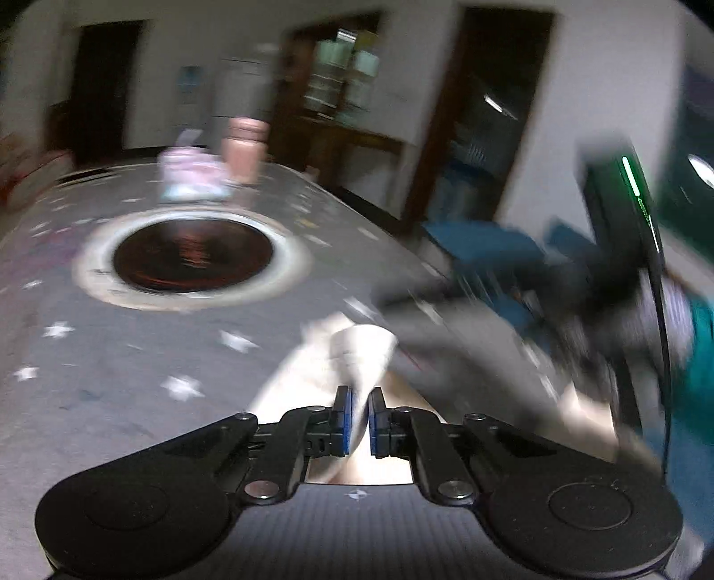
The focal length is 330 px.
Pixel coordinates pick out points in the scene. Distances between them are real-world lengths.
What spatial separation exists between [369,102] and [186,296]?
113.60 inches

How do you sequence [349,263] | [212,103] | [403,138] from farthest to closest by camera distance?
[212,103]
[403,138]
[349,263]

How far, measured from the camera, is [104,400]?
0.583 ft

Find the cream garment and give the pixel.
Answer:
(361,353)

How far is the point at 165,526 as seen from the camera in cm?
4.2

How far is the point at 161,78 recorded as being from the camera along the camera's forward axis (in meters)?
2.876

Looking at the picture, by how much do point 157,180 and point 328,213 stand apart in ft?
1.339

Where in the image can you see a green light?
(631, 176)

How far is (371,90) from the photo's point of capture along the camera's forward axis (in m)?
2.451

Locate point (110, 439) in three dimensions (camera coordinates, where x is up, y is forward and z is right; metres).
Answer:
(-0.081, 0.157, -0.160)

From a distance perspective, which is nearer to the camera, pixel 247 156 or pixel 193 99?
pixel 247 156

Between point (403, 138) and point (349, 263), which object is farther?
point (403, 138)

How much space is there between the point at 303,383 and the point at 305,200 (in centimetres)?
50.8

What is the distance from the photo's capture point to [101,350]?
0.212 meters

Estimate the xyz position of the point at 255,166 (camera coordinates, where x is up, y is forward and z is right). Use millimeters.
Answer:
(327, 659, -232)

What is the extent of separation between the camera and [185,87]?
3.142 meters

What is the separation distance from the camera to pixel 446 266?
1.205 meters

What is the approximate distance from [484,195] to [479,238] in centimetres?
227.2

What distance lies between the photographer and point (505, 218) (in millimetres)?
1809
